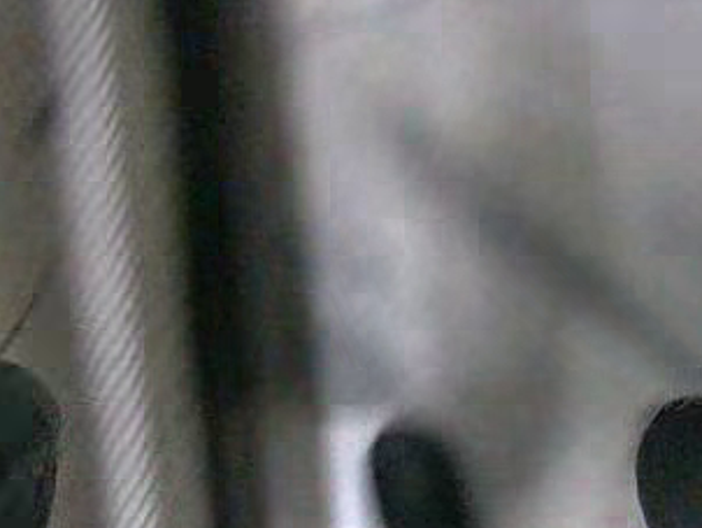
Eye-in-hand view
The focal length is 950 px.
Find the distance between point <426, 187> and the camera. (in centimeters) Use a full sentence.
In camera coordinates, point <426, 187> has a depth of 68.0 centimeters.

Is point <370, 154> less than 200 centimeters out from the lens?
yes

How far would I have to move to get from point <421, 343> to point <361, 180> in a straight line? (in centimeters) Use a full sentence.
In the real scene, point <421, 343> and point <361, 180> are separated by 12.2 centimeters, point to point.

